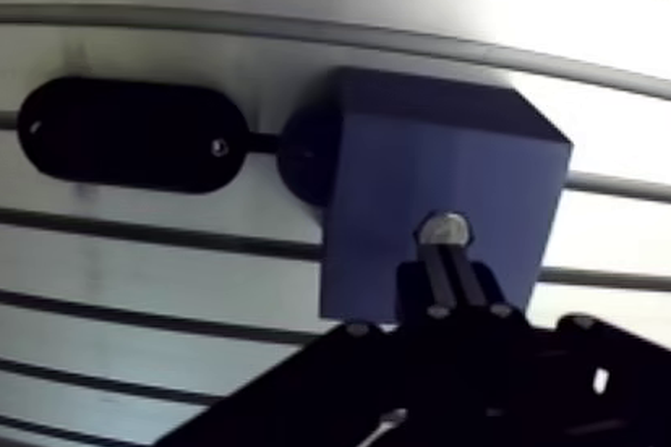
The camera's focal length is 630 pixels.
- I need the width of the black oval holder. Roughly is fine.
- 4 cm
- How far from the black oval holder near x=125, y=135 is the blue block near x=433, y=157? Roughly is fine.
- 13 cm
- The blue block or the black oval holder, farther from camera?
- the black oval holder
